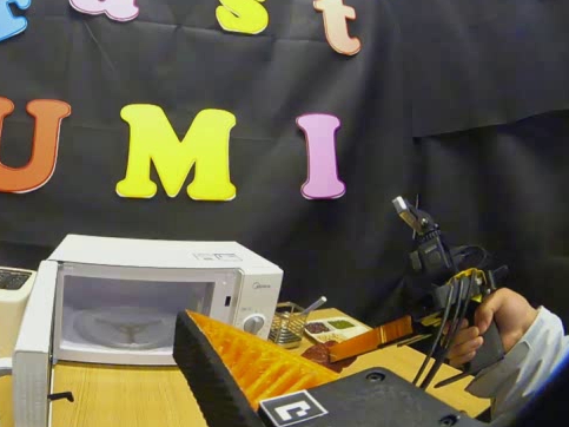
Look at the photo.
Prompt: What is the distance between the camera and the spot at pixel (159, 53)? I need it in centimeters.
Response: 93.5 centimeters

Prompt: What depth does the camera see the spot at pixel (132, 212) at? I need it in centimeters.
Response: 92.8 centimeters

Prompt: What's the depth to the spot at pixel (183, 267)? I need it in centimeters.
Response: 58.3 centimeters

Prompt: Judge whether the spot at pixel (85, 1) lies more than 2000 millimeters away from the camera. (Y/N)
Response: N

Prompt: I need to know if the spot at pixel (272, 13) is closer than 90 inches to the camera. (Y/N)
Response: Y

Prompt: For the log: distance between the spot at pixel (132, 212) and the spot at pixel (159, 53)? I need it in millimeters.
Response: 520 millimeters

